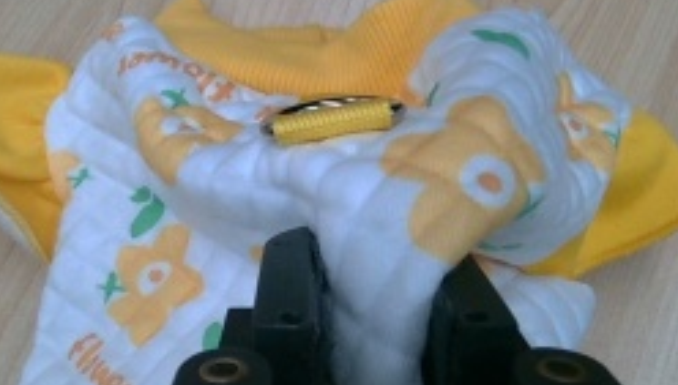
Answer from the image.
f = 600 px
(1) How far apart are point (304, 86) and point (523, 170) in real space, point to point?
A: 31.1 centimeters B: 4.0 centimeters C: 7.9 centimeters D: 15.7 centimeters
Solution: C
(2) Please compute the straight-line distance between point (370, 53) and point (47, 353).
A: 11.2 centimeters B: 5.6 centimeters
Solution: A
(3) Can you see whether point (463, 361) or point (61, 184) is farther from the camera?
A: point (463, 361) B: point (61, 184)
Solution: B
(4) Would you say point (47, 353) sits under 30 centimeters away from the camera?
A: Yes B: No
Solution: A
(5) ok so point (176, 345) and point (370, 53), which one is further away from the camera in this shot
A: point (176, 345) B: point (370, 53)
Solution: B
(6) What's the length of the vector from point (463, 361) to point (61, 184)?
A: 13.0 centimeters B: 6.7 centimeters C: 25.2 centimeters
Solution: A
